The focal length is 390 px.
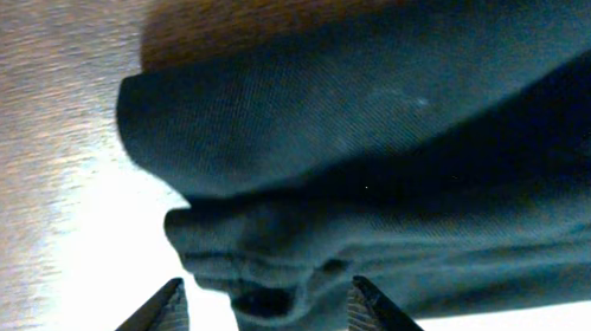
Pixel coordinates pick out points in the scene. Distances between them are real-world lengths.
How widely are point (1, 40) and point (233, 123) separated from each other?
7.3 cm

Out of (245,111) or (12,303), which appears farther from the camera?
(12,303)

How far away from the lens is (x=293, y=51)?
9.2 centimetres

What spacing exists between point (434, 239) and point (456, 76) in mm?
42

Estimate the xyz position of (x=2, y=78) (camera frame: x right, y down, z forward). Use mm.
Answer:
(-88, -26, 109)

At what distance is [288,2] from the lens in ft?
0.34

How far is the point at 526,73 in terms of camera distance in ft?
0.32

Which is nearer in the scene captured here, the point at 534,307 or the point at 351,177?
the point at 351,177

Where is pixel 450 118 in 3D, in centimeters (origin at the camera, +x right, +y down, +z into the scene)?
(4.0, -1.2, 10.3)

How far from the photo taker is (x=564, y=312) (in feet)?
0.69

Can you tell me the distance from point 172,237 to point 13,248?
3.43 inches

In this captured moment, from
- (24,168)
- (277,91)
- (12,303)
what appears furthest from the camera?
(12,303)

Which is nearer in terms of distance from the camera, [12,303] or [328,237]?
[328,237]

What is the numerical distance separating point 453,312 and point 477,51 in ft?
0.46

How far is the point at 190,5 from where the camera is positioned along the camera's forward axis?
0.10m

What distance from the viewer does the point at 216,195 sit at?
0.364 feet

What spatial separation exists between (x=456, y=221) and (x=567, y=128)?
0.04 metres

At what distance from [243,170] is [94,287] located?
0.12 m

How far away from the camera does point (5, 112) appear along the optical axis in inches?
4.59

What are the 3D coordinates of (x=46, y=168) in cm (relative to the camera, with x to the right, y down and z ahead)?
(-8.9, 0.1, 13.1)

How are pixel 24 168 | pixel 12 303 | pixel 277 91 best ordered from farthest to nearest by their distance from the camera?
pixel 12 303 → pixel 24 168 → pixel 277 91

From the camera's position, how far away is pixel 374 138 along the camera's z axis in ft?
0.33

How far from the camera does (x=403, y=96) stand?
9.7 centimetres
